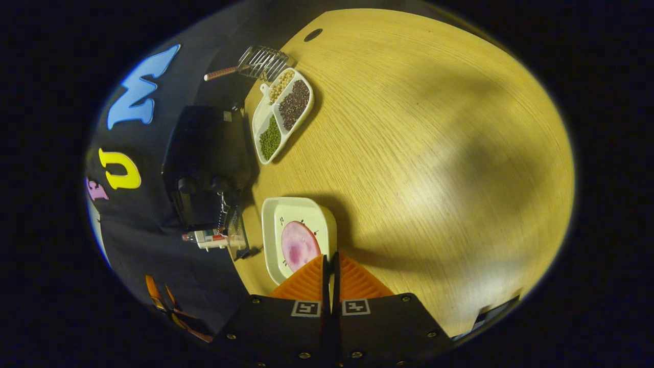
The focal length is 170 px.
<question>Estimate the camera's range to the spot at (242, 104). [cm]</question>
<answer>40.7</answer>
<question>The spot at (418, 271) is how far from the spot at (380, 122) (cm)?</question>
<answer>14.7</answer>
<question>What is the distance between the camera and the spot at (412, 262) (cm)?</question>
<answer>10.9</answer>
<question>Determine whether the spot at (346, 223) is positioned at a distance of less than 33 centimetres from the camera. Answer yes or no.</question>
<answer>yes</answer>
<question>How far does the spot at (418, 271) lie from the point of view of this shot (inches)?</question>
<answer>4.1</answer>
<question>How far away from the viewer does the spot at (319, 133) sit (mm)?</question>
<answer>177</answer>
